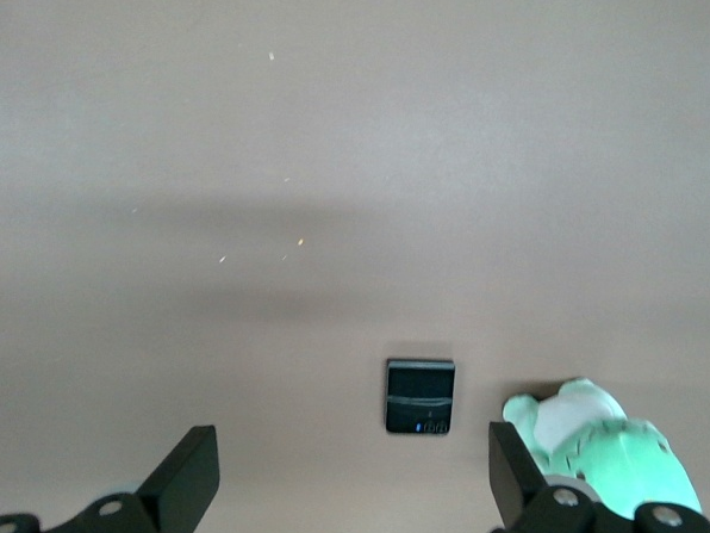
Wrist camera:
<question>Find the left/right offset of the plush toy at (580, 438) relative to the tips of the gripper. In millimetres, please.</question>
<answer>right by 173 mm</answer>
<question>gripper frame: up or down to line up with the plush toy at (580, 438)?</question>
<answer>down</answer>
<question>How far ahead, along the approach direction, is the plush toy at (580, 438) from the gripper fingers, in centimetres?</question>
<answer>around 19.7 cm</answer>
